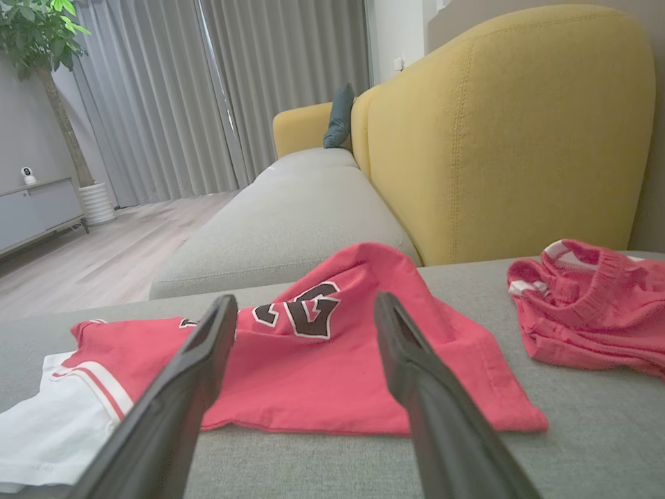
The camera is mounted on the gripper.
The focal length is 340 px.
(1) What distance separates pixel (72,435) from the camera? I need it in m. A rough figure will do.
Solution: Maybe 0.22 metres.
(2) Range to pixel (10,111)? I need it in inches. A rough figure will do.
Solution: I'd say 99 inches.
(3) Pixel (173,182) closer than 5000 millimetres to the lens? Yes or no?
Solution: Yes.
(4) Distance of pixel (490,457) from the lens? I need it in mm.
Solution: Around 59 millimetres.
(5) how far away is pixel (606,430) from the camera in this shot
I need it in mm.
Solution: 205 millimetres from the camera.
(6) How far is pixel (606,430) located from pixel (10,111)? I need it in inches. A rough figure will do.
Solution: Close to 149 inches.
